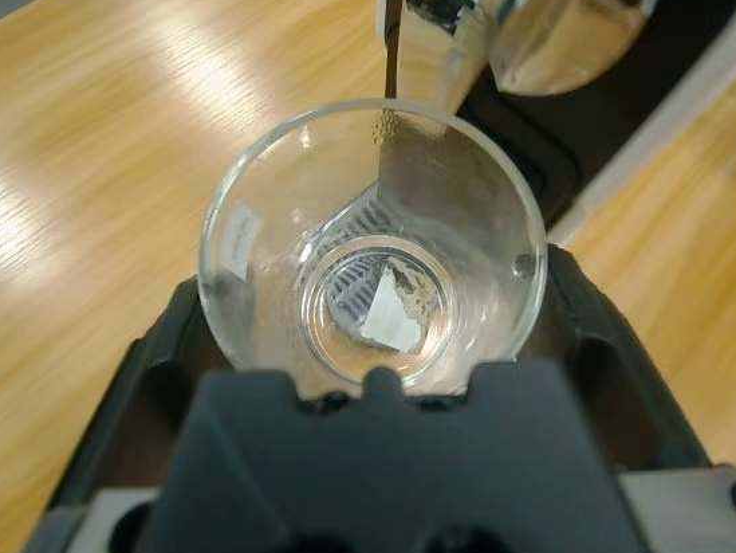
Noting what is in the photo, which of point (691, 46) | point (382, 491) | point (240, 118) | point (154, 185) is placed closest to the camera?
point (382, 491)

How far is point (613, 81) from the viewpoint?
95 millimetres

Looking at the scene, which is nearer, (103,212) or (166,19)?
(103,212)

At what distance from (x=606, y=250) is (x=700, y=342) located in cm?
7.5

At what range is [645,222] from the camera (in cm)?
26.0

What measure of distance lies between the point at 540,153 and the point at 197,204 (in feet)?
0.679

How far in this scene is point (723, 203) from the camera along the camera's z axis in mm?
268

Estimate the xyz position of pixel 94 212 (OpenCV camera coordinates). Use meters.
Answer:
(-0.170, -0.040, 0.249)

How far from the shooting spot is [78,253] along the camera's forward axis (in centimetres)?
23.8

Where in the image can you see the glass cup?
(374, 250)

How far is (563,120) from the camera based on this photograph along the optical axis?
110 mm

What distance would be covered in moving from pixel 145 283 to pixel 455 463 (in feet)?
0.770

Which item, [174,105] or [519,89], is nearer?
[519,89]

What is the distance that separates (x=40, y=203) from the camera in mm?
250

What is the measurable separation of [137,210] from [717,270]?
0.368 metres

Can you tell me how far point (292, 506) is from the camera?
4.2 centimetres

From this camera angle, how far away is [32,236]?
241 mm

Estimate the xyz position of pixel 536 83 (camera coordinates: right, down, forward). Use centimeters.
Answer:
(4.1, -4.7, 9.9)
